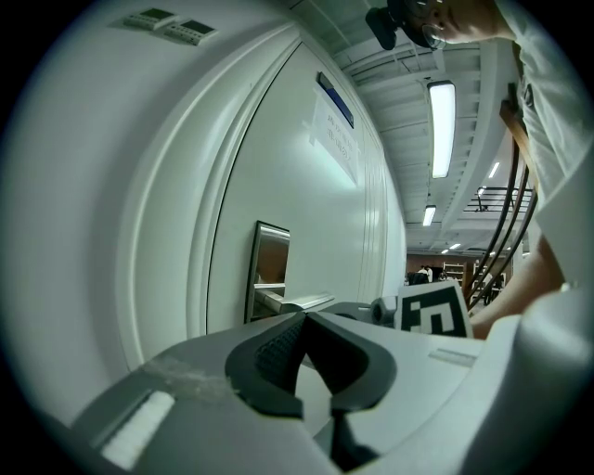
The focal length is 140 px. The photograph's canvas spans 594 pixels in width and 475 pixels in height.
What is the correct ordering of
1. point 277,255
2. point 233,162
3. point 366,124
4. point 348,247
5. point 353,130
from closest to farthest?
1. point 233,162
2. point 277,255
3. point 348,247
4. point 353,130
5. point 366,124

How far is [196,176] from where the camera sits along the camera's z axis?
5.54 inches

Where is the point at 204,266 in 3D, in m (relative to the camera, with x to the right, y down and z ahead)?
(-0.122, 0.036, 0.160)

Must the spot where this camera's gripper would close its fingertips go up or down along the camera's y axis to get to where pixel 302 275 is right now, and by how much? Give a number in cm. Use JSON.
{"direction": "down", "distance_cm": 2.5}

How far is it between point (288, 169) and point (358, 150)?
20.03 inches

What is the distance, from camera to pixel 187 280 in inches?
5.48

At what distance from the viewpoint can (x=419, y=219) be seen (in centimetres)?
273.1

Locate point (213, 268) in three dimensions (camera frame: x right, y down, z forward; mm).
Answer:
(-115, 40, 171)

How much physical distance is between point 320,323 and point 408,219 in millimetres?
3918

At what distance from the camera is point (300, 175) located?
0.956ft

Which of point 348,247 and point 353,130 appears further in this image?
point 353,130

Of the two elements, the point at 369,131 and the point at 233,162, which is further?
the point at 369,131

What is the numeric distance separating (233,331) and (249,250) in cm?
15.1

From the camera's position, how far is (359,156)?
56.9 centimetres

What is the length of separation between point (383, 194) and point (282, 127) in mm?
881

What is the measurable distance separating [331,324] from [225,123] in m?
0.273

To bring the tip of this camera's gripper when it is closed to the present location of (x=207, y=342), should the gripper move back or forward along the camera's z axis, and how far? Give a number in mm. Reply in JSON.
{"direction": "back", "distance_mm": 57}

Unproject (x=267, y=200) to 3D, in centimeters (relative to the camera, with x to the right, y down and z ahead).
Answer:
(-5.4, -6.6, 23.4)

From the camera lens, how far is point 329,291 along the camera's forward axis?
0.383m

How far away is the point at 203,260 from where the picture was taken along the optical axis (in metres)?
0.159

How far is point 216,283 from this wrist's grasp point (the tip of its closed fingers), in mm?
137

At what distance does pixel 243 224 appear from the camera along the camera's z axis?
20.3 cm

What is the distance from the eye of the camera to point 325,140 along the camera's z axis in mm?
366

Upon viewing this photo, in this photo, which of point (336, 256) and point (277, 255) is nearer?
point (277, 255)

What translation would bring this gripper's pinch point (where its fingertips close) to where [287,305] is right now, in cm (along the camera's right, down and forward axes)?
(-2.6, 5.1, 9.7)

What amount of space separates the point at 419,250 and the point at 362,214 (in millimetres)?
5378

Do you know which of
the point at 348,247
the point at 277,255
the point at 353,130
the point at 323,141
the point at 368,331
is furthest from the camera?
the point at 353,130
